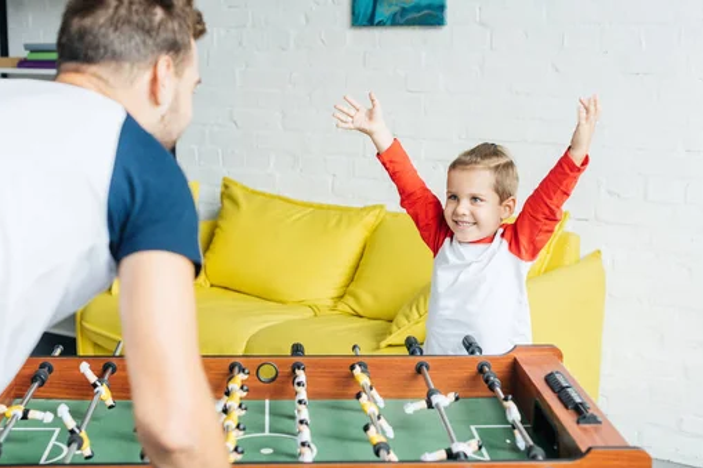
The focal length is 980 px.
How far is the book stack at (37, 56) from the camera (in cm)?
416.4
